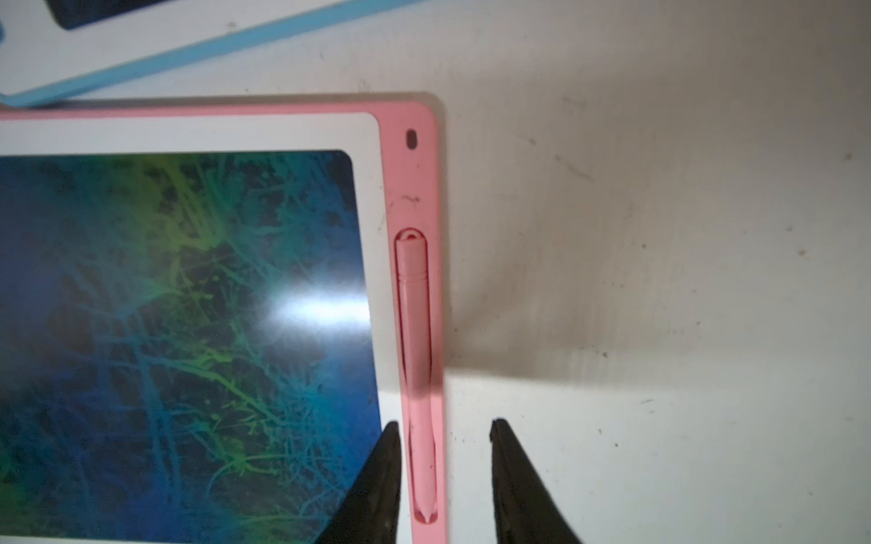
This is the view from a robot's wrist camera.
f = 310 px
fingers to the back blue-framed tablet at <77, 32> how far
A) 12.2 inches
B) 5.7 inches
B

offset fingertips→the pink stylus at <409, 240>, gripper frame, all three axes
A) 0.4 inches left, 2.1 inches down and 1.0 inches forward
B) 0.4 inches left, 2.1 inches up and 1.0 inches forward
B

